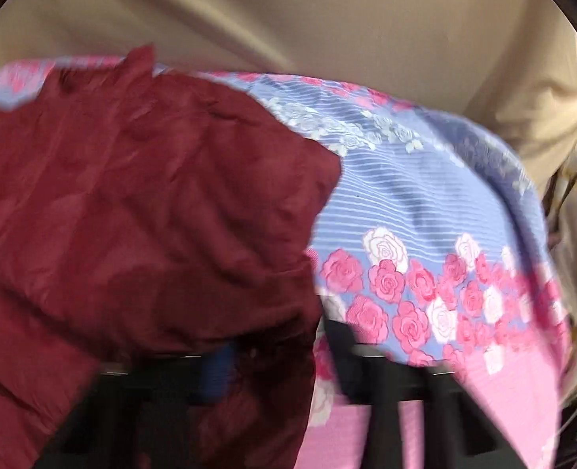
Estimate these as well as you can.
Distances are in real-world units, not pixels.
dist point x=251, y=195 to point x=233, y=231	25 mm
point x=432, y=193 camera range	218 mm
closest between point x=251, y=195 and point x=459, y=203	point x=251, y=195
straight-line distance point x=328, y=391 to point x=341, y=92	337 mm
distance from point x=459, y=203 to point x=432, y=193	38 mm
